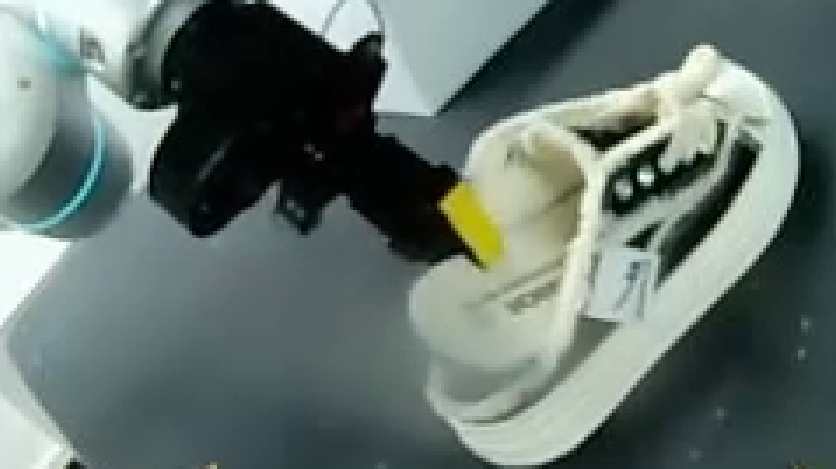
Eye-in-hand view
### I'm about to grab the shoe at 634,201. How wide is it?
13.8 centimetres or so.

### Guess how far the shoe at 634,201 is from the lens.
I'd estimate 32.6 centimetres.

